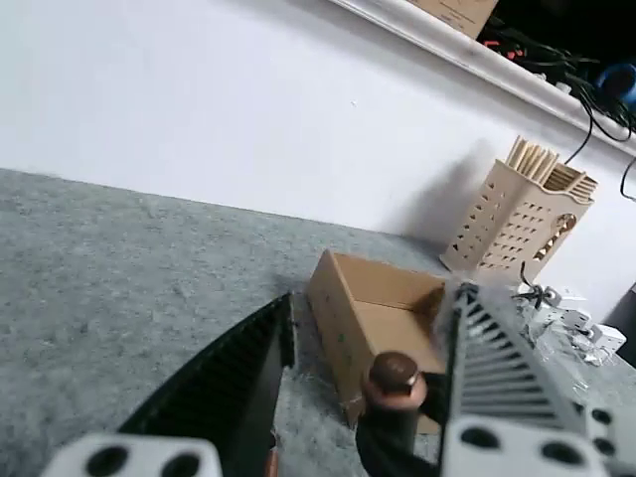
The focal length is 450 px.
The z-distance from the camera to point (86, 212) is 39 centimeters.
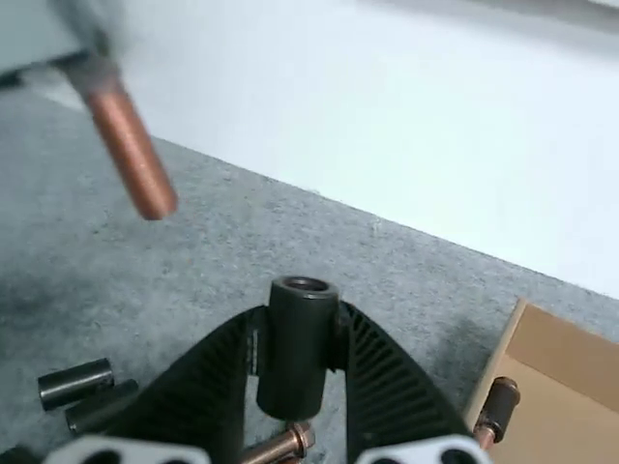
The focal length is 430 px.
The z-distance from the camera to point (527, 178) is 42 centimeters.
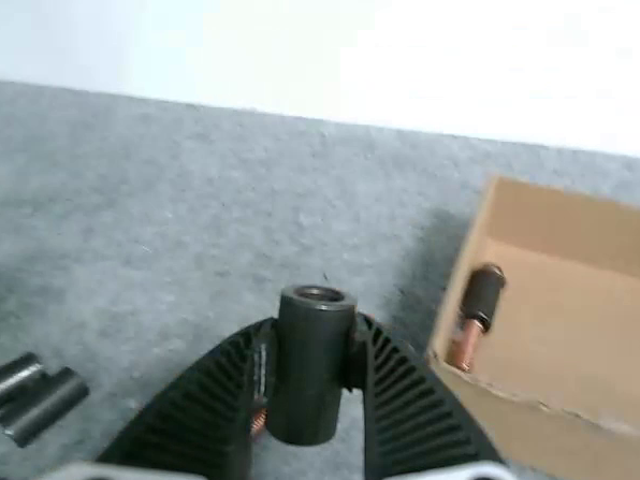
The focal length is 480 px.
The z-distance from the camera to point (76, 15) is 47 centimeters.
